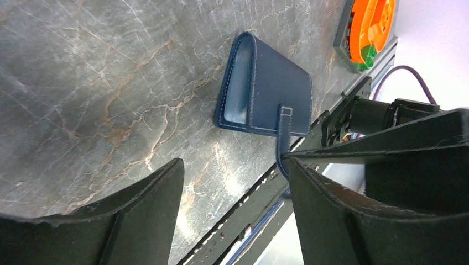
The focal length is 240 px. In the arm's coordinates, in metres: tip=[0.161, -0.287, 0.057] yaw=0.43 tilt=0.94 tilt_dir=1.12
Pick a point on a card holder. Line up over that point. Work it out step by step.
Card holder: at (277, 89)
Going straight down, the gripper lands at: (187, 142)
Offset right in the image ≈ 0.072 m
Offset up in the image ≈ 0.035 m
Image right, in the arm's axes = (cos(yaw), sin(yaw)) = (cos(0.43), sin(0.43)) = (0.909, 0.417)
Image up, in the arm's axes = (-sin(yaw), cos(yaw)) = (-0.417, 0.909)
Move = offset right * image right + offset up * image up = 0.072 * (0.909, 0.417) + 0.035 * (-0.417, 0.909) = (0.051, 0.062) m
New position = tip + move = (0.161, -0.287) + (0.051, 0.062) = (0.212, -0.225) m
Distance to move = sqrt(0.051^2 + 0.062^2) = 0.080 m
Lined up already (within 0.02 m)? 0.080 >= 0.02, so no
